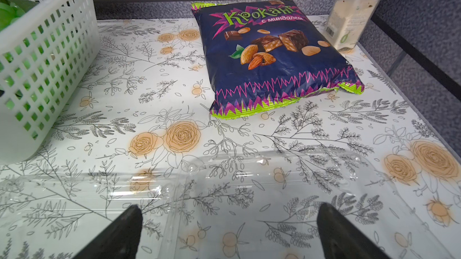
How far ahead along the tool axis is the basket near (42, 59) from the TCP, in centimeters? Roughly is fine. approx. 12 cm
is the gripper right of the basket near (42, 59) yes
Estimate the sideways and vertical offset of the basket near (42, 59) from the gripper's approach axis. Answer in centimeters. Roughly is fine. 18 cm to the left / 4 cm up
